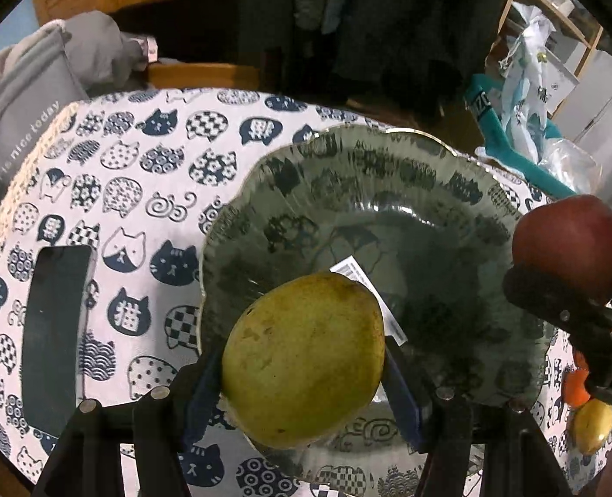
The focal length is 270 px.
1. Estimate depth: pixel (171, 349).
About 6.2 inches
2. Estimate depth: pixel (315, 309).
About 3.6 inches
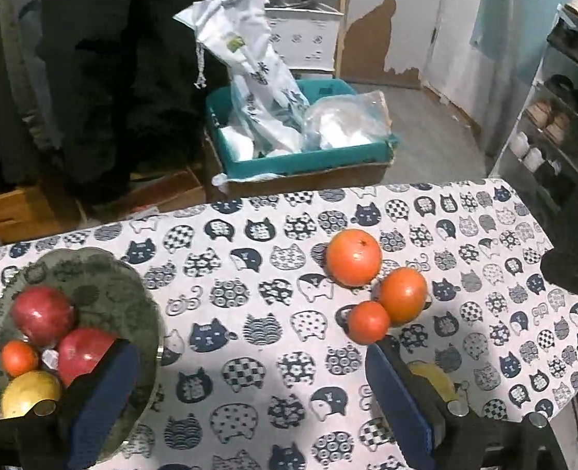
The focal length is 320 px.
3. Estimate depth: pixel (19, 142).
About 17.2 inches
4. Estimate depth: pixel (423, 413).
About 2.8 inches
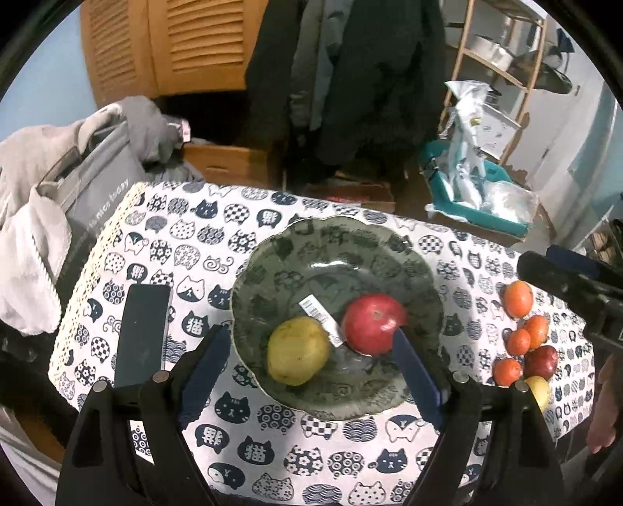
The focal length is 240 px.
5. Estimate depth: pixel (238, 321).
About 10.2 inches
6. Estimate depth: pixel (149, 273).
About 11.8 inches
